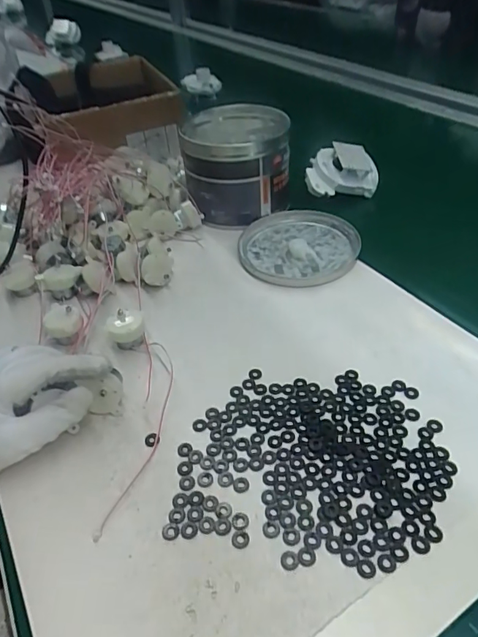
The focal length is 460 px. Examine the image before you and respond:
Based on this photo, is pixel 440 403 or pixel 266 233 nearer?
pixel 440 403

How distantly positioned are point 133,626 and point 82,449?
0.416ft

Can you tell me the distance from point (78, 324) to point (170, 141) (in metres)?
0.34

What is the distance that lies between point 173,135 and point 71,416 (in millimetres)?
444

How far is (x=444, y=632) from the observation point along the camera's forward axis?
0.794ft

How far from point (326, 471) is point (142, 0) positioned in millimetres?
1580

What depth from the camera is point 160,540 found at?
0.940ft

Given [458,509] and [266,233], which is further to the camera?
[266,233]

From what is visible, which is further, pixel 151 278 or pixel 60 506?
pixel 151 278

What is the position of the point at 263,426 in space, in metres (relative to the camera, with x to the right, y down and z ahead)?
(0.018, 0.080, 0.344)

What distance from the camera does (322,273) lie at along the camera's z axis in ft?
1.56

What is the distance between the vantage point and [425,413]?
13.48 inches

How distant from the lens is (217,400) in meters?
0.36

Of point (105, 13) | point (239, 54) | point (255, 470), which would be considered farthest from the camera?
point (105, 13)

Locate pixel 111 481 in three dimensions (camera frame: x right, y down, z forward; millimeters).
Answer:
(-87, 112, 316)

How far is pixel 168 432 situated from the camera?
341mm

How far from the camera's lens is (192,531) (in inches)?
11.43

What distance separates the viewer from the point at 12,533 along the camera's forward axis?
11.55 inches

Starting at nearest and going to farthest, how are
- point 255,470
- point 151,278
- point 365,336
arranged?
point 255,470 < point 365,336 < point 151,278

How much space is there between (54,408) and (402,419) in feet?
0.82

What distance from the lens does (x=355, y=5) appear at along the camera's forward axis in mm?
1677

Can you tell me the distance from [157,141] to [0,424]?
0.46m

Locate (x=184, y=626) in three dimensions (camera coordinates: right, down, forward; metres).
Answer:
(-0.030, 0.166, 0.250)
